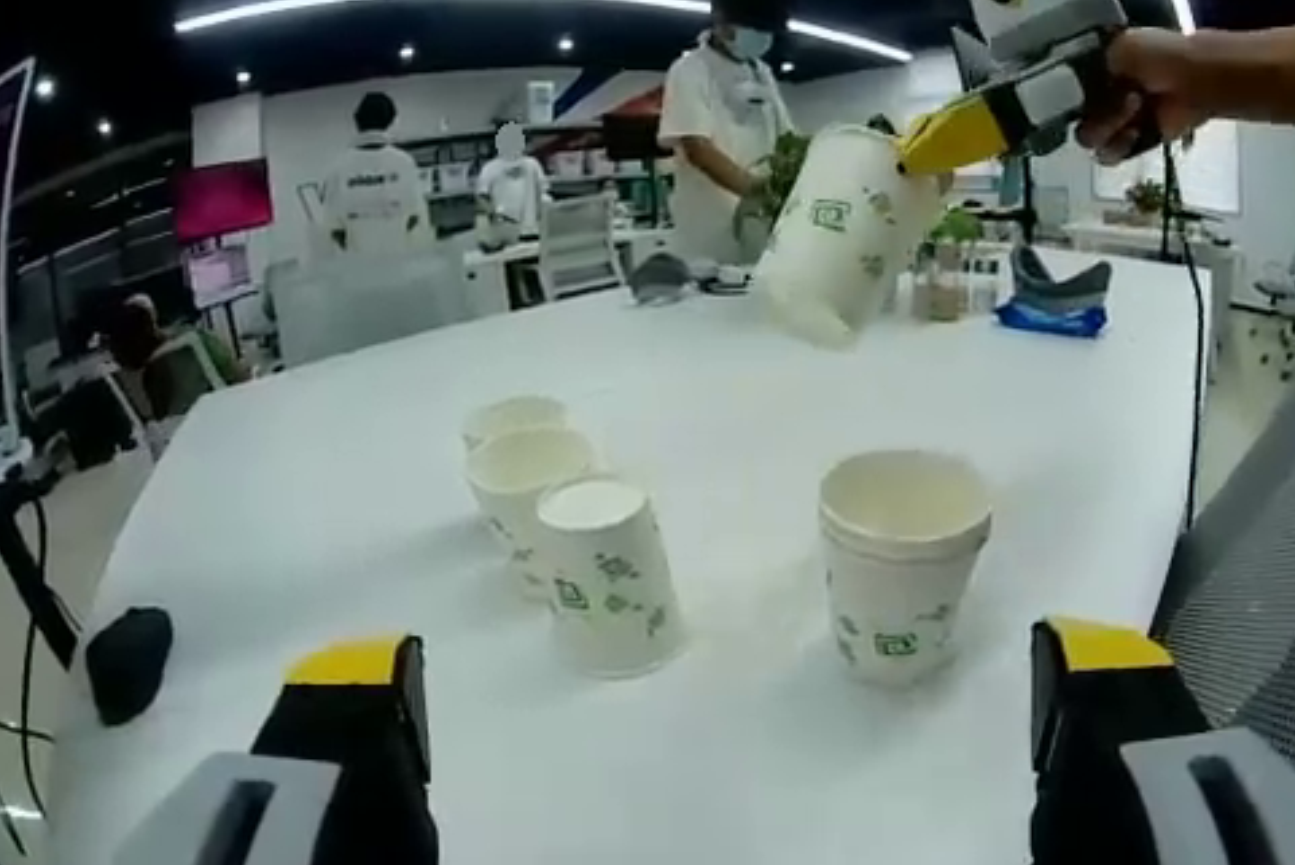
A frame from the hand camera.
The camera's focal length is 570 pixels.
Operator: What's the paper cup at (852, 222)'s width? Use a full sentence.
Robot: The physical width of the paper cup at (852, 222) comes out to 5.6 cm.
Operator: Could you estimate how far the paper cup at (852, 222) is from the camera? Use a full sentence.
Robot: The paper cup at (852, 222) has a depth from the camera of 22.5 cm.
